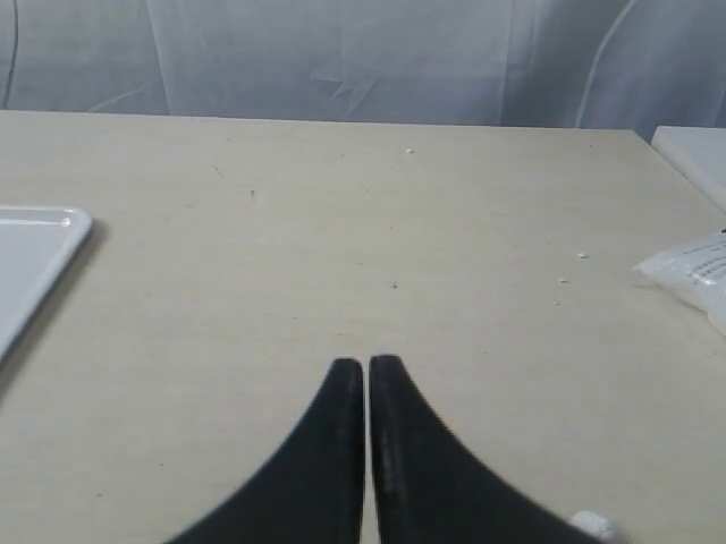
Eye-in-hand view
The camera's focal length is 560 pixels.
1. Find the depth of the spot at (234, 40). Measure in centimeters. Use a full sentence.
The estimated depth of the spot at (234, 40) from the camera is 71.2 centimeters.
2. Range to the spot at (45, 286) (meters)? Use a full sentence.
The spot at (45, 286) appears at a camera distance of 0.391 meters.
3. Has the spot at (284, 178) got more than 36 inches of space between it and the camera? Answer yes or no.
no
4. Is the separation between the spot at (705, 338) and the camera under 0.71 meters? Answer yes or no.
yes
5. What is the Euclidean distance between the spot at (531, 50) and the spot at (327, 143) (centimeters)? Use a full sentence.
The direct distance between the spot at (531, 50) and the spot at (327, 143) works out to 30.6 centimeters.
